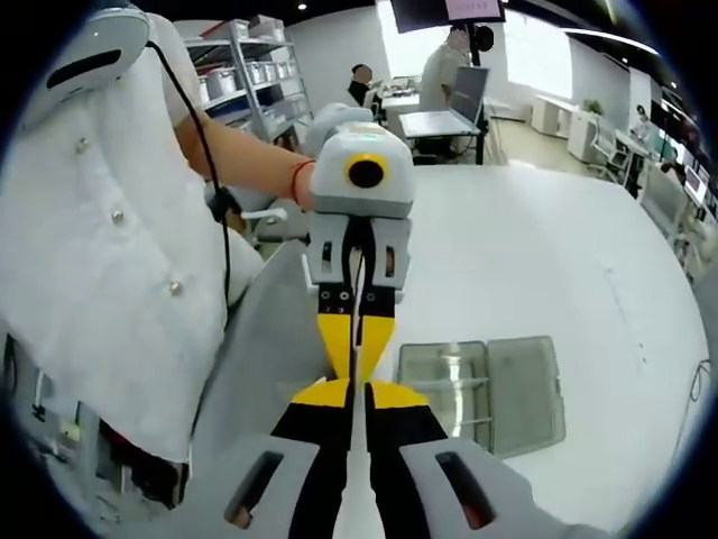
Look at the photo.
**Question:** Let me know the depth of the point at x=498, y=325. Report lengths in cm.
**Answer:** ~32.7 cm.

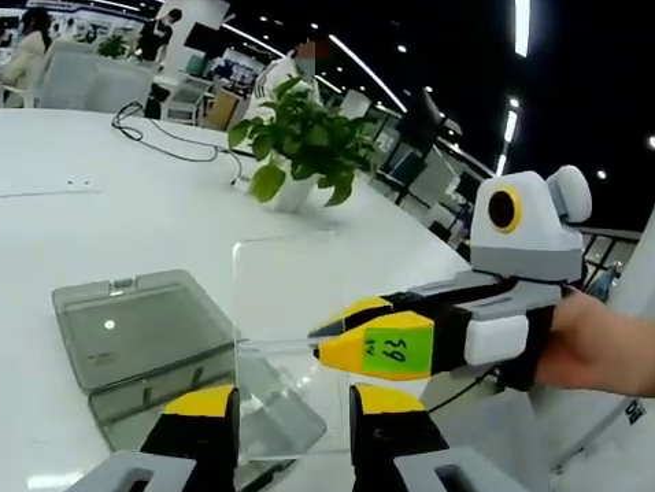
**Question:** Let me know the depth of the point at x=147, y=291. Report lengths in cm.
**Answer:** ~25.5 cm.

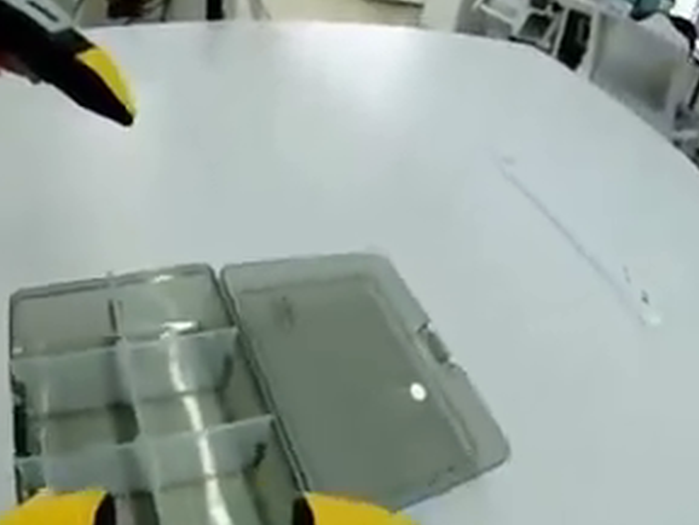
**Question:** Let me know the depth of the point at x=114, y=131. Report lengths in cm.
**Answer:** ~44.9 cm.

